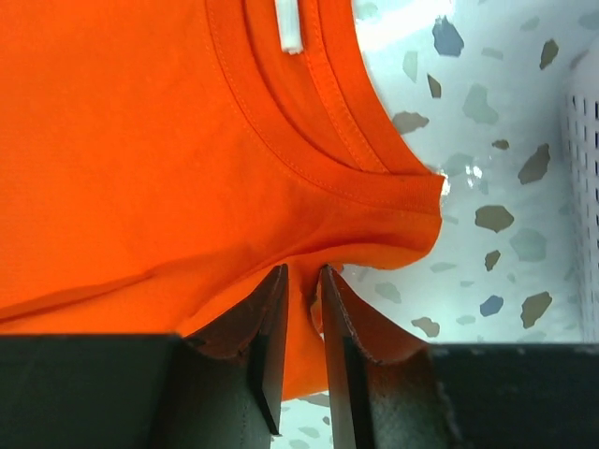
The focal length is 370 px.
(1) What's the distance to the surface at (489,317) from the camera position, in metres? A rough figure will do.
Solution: 0.23 metres
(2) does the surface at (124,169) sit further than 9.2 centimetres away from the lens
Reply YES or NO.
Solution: YES
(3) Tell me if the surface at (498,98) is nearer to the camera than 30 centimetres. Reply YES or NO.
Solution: YES
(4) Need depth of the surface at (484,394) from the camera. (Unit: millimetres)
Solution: 31 millimetres
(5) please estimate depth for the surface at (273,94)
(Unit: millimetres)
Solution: 193 millimetres
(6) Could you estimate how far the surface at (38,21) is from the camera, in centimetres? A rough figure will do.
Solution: 19 centimetres
